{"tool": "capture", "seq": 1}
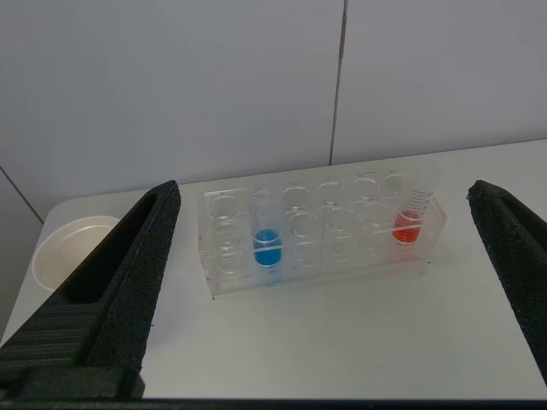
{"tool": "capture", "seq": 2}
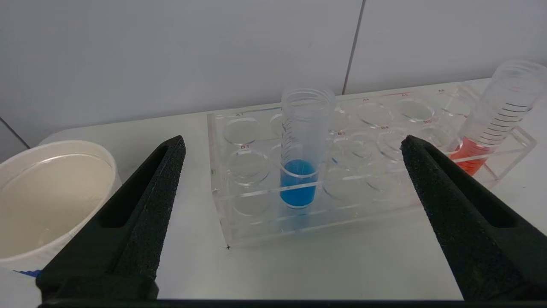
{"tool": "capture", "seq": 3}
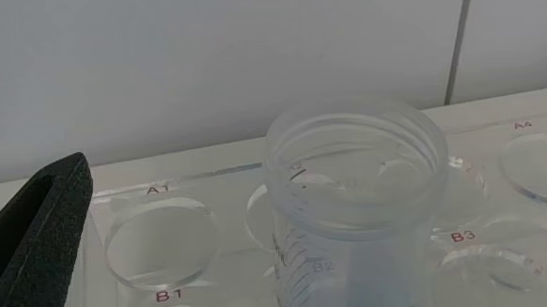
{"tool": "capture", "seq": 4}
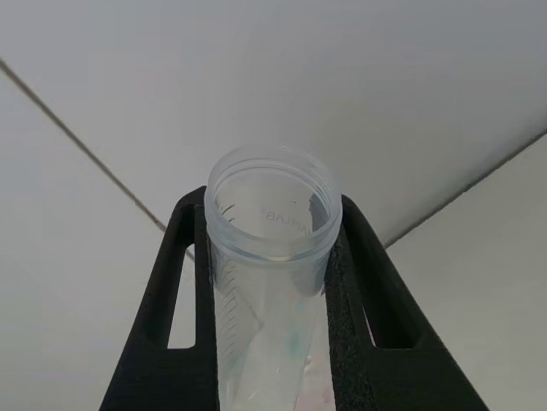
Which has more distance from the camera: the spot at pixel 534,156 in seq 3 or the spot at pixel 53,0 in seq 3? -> The spot at pixel 53,0 in seq 3
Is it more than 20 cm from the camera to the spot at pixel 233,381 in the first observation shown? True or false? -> True
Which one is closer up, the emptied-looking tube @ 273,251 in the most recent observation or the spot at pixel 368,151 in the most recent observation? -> The emptied-looking tube @ 273,251 in the most recent observation
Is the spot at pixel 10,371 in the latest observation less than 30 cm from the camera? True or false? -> False
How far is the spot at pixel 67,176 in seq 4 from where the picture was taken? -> About 34.0 cm
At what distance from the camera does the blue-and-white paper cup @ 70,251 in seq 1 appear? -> About 35.1 cm
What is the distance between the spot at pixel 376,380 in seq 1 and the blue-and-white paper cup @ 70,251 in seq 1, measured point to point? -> About 30.6 cm
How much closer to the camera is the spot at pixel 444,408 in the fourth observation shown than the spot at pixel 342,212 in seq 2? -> 18.2 cm
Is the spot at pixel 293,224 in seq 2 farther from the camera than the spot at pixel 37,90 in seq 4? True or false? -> False
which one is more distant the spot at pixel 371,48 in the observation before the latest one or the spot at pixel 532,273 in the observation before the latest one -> The spot at pixel 371,48 in the observation before the latest one
